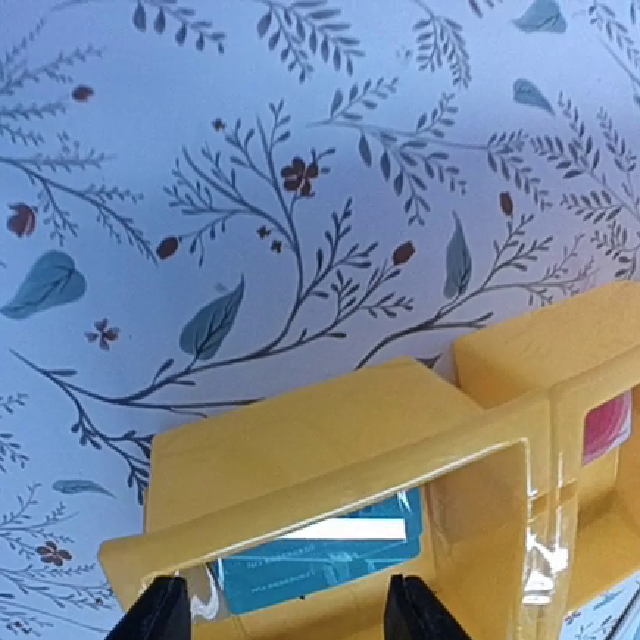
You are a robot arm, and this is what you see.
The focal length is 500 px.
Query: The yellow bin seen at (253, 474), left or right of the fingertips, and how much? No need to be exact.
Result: 1 centimetre to the left
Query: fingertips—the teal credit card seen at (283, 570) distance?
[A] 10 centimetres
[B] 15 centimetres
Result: A
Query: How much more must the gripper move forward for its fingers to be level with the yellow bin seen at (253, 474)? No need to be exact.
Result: 4 centimetres
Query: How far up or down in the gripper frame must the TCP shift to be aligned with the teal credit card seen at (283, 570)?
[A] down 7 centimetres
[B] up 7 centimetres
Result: A
